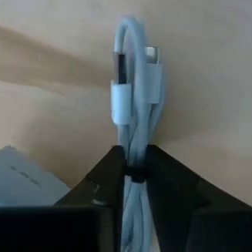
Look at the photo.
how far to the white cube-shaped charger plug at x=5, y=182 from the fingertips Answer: roughly 5.6 cm
